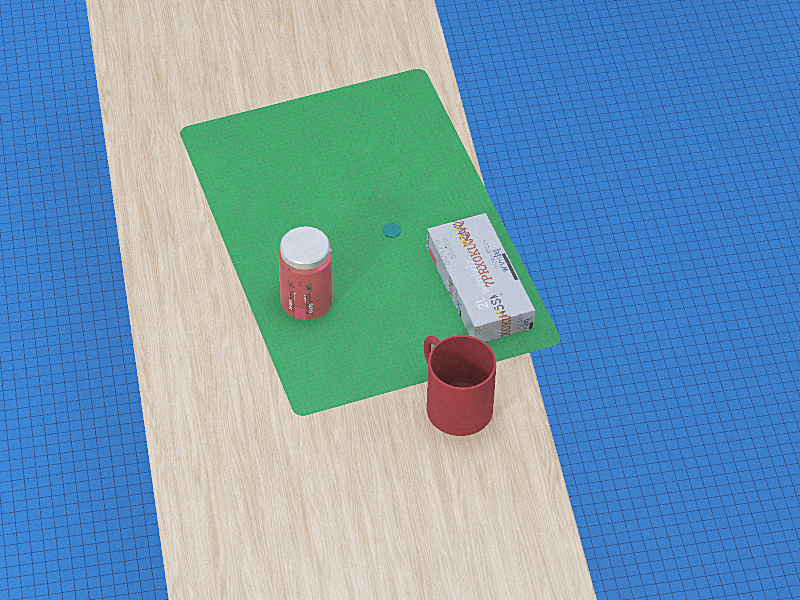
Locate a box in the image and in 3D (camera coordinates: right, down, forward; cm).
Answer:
(480, 278), at (11.0, -2.9, 321.5)

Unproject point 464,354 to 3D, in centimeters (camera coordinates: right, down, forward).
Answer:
(8.5, 7.2, 310.1)

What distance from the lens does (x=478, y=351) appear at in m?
3.086

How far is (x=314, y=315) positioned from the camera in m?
3.206

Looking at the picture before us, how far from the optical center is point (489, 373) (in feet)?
10.151

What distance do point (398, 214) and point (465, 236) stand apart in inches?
4.94

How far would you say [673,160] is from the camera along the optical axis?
14.033 feet

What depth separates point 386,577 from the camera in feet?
9.713

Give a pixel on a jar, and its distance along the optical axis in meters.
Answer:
[305,273], 3.134 meters

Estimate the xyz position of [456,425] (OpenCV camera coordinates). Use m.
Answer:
(0.074, 0.165, 3.081)

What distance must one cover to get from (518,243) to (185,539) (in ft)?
4.320

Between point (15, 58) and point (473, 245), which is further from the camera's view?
point (15, 58)

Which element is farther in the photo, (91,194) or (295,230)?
(91,194)

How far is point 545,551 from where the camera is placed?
9.802 feet

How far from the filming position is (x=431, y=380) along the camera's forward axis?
304.5 cm

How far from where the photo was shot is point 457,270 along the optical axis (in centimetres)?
322.4

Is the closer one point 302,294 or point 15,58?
point 302,294

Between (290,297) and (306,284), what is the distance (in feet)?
0.141

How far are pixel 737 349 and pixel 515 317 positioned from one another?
92.9 cm
